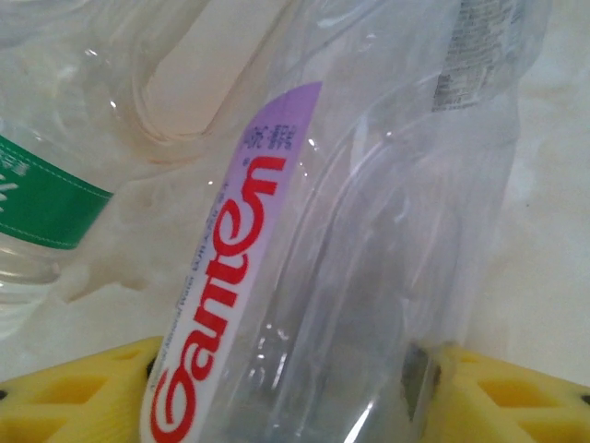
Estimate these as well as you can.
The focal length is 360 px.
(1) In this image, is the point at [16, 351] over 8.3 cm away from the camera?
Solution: yes
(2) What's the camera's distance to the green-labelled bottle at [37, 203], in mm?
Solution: I'd estimate 82 mm.
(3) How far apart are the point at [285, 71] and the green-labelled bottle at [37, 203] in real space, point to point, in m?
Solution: Approximately 0.084 m.
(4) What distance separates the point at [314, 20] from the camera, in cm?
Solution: Roughly 12.6 cm.
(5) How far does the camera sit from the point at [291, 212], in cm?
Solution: Depth: 10.4 cm.
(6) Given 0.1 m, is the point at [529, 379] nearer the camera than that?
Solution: yes
